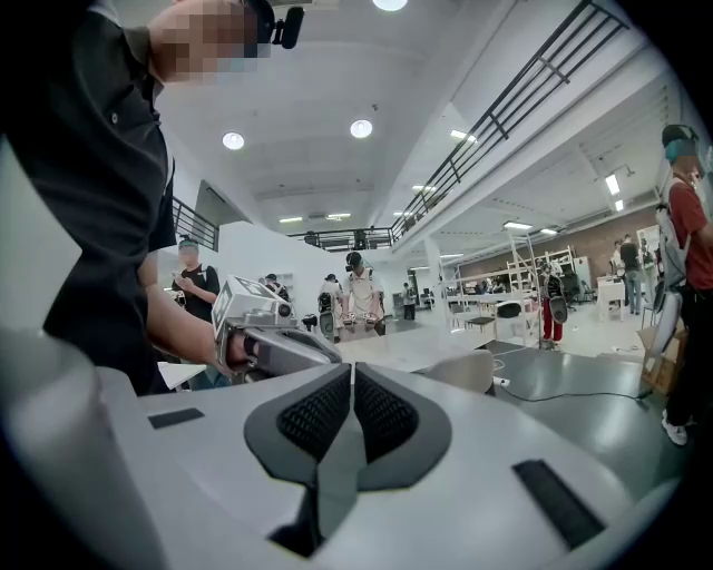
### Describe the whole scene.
A fisheye view looks past a gripper with two dark, textured fingers into a bright room where several people are standing, some wearing headgear. A person in a dark shirt stands close by on the left with a hand in a grey and white device. Tables, shelving and a cardboard box are also in view, with a railing along an upper level.

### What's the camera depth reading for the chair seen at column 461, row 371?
0.59 m

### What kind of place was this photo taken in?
It was taken in a large indoor workspace with white walls and a high ceiling.

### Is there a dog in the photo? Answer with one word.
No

